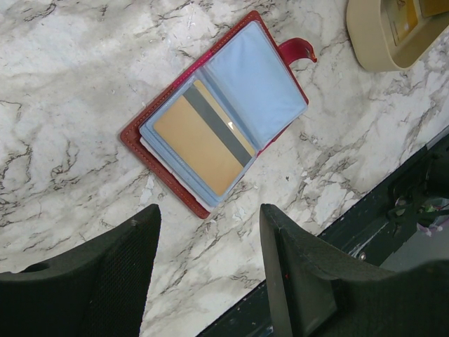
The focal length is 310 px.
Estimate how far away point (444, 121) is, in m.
0.481
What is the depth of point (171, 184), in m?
0.247
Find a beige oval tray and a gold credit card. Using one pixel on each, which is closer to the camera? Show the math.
Beige oval tray: pixel (384, 56), depth ≈ 31.4 cm
Gold credit card: pixel (196, 128), depth ≈ 24.2 cm
Compare the depths: 24.2 < 31.4
Closer: gold credit card
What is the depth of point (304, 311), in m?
0.074
